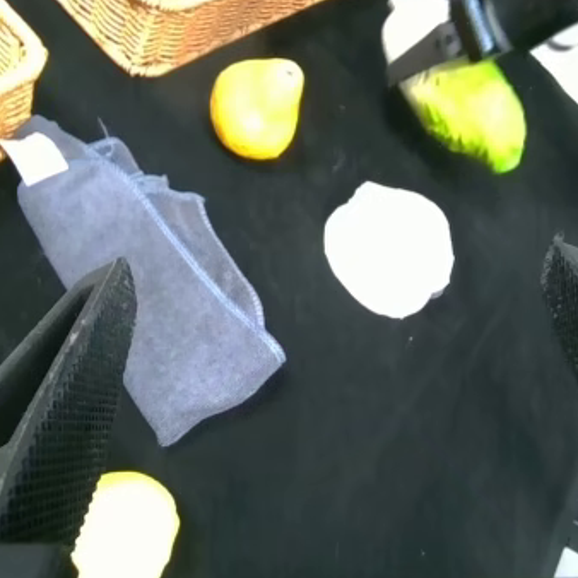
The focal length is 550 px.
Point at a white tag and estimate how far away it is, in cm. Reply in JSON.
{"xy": [36, 158], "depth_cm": 31.8}
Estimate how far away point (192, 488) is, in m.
0.303
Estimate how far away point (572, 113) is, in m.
0.707
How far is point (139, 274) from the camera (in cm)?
32.3
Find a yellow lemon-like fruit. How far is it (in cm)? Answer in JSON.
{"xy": [260, 84], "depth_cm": 39.6}
